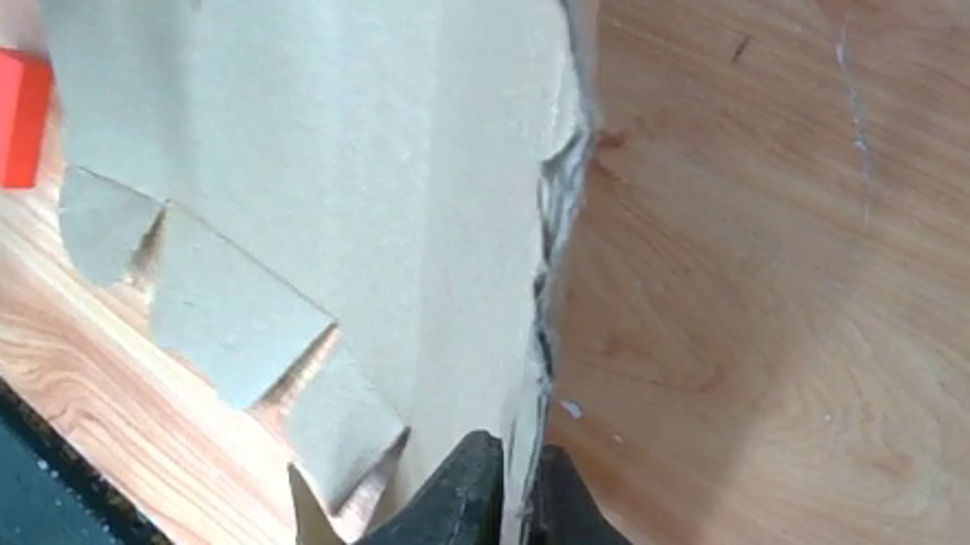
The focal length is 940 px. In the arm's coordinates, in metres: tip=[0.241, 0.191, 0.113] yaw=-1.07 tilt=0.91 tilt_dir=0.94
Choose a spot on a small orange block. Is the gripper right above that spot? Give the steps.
Small orange block: at (16, 79)
Spot straight below the gripper: (725, 384)
Error right in the picture: about -0.277 m
Error up in the picture: about 0.102 m
Picture right, in the arm's axes = (cos(yaw), sin(yaw)) = (cos(-1.07), sin(-1.07)) = (0.480, -0.877)
Picture up, in the arm's axes = (-sin(yaw), cos(yaw)) = (0.877, 0.480)
Move = error right * picture right + error up * picture up = -0.277 * (0.480, -0.877) + 0.102 * (0.877, 0.480) = (-0.044, 0.292) m
New position = tip + move = (0.241, 0.191) + (-0.044, 0.292) = (0.197, 0.483) m
Distance to move = sqrt((-0.044)^2 + 0.292^2) = 0.295 m
Lined up (within 0.02 m)? 0.295 >= 0.02, so no
